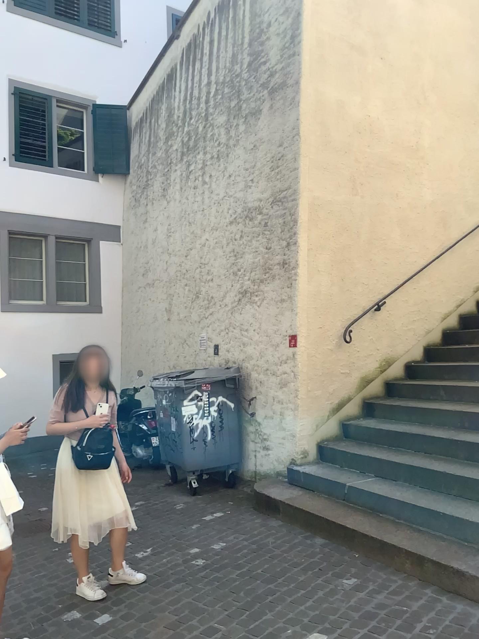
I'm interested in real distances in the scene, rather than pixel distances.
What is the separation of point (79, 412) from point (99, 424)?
0.54 feet

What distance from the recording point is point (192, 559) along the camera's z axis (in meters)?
3.85

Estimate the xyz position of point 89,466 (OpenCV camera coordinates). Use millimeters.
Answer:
(-1013, 1002, 3584)

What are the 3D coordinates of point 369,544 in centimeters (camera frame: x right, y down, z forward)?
(90, 159, 374)

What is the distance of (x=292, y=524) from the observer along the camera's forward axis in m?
4.33

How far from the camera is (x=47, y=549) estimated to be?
4.42 metres

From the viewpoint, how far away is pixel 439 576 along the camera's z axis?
3.16m

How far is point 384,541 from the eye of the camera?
3.57 meters

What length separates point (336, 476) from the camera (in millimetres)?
4555

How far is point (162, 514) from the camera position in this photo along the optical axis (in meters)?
4.98

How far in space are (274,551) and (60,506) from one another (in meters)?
1.54

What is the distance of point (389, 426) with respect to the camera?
492cm

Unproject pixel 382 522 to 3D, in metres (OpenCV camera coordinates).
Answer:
(1.01, 1.45, 3.80)

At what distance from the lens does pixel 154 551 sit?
13.3 ft
